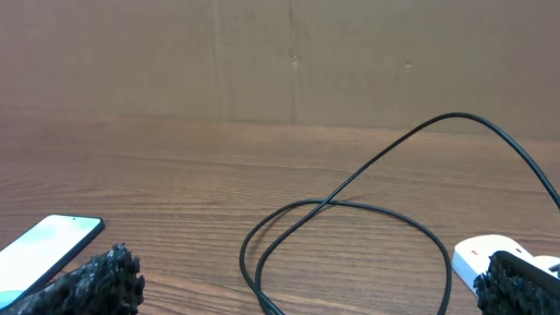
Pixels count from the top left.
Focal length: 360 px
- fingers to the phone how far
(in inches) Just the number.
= 15.2
